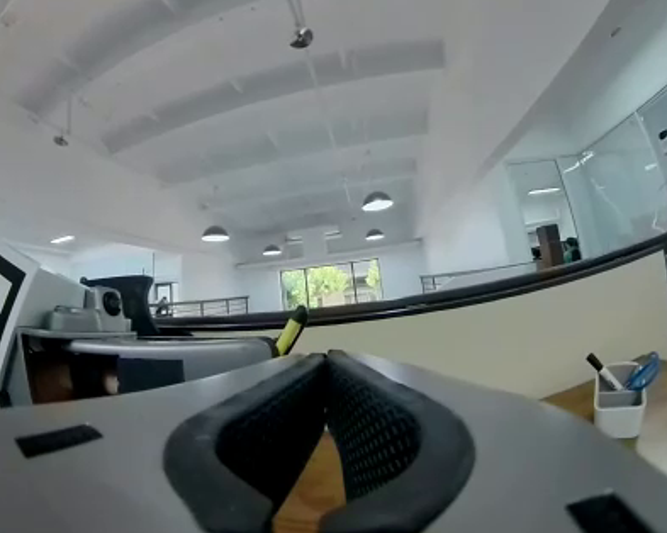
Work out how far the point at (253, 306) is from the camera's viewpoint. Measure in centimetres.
588.5 cm.
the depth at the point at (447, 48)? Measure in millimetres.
2306 mm.
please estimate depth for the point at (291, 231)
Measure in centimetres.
626.7 cm.
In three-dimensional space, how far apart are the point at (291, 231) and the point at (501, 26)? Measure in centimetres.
564.1 cm.
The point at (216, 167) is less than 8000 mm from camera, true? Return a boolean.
True
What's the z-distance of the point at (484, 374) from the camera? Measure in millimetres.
547 mm.
